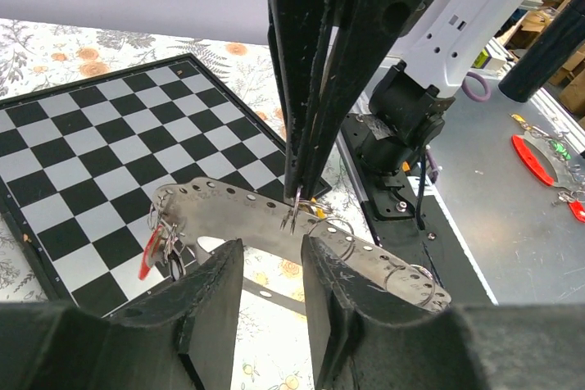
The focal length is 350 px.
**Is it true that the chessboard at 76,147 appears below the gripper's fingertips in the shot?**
no

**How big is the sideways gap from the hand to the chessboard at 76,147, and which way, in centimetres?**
22.5 cm to the left

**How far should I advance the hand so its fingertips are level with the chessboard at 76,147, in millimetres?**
219 mm

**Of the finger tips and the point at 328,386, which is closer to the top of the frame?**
the finger tips

